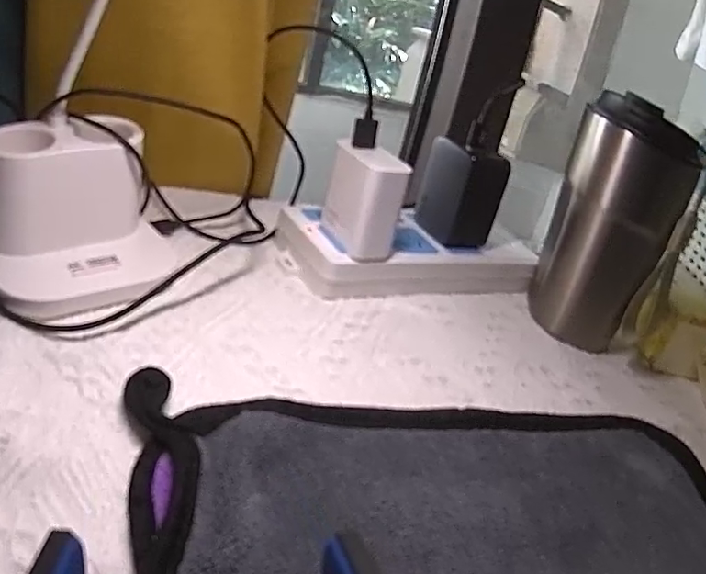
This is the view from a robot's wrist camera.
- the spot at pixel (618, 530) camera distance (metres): 0.222
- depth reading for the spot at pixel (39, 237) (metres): 0.263
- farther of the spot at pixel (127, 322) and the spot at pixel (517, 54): spot at pixel (517, 54)
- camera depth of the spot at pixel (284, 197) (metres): 0.399
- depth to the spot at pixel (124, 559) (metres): 0.153
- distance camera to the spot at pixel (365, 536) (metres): 0.181
